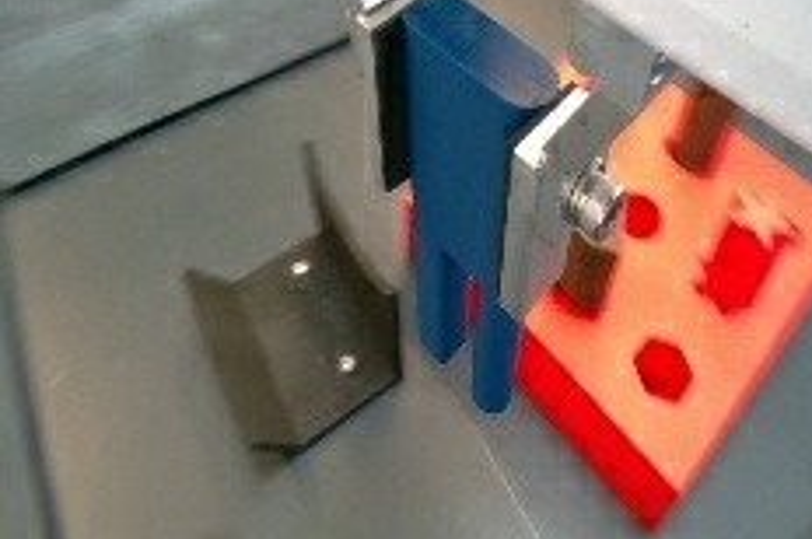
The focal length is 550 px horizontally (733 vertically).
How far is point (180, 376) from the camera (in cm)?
38.1
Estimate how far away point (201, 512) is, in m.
0.338
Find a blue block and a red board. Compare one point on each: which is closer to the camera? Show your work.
Blue block: pixel (474, 85), depth ≈ 11.5 cm
Red board: pixel (719, 267), depth ≈ 33.6 cm
Compare the depths: 11.5 < 33.6
Answer: blue block
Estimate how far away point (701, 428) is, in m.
0.311
